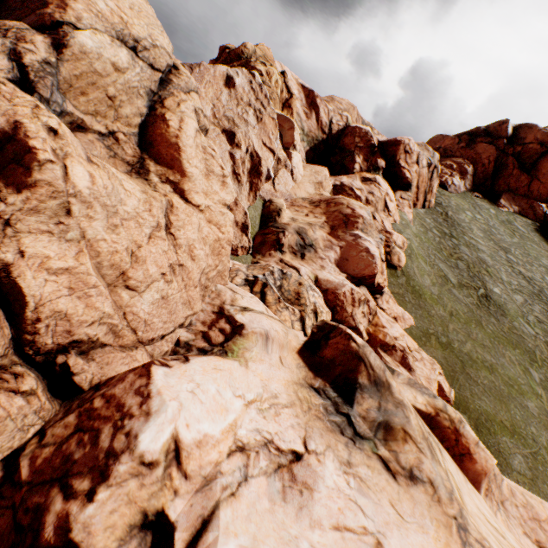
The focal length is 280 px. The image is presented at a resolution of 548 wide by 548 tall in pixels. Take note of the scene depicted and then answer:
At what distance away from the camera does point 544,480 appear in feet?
41.5

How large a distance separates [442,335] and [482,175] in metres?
32.9

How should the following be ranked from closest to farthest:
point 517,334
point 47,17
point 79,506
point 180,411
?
point 79,506 < point 180,411 < point 47,17 < point 517,334

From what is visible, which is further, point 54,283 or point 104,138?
point 104,138

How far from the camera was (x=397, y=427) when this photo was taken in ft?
24.9

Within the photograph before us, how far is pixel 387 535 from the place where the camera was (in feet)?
16.6

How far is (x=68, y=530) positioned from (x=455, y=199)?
135 feet

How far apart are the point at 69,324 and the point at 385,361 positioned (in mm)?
12389

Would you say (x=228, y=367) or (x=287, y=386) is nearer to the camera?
(x=228, y=367)

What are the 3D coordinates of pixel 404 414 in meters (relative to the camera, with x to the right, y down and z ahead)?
(3.81, 4.12, 8.09)

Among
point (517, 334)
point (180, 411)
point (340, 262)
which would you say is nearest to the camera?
point (180, 411)

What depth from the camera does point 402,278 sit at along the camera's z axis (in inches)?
736

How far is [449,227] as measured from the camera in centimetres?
2734

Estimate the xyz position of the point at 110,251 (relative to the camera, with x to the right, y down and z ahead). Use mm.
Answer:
(-3751, -504, 6338)

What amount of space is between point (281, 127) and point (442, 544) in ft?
64.4

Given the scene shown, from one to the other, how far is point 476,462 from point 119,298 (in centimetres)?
1225

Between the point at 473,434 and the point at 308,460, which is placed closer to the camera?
the point at 308,460

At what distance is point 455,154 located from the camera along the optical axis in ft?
134

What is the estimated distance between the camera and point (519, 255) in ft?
94.5

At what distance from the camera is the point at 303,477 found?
564cm

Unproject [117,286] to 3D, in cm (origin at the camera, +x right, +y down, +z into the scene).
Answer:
(-370, 30, 656)

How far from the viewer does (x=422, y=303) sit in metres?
18.1

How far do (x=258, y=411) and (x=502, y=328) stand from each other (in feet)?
70.0
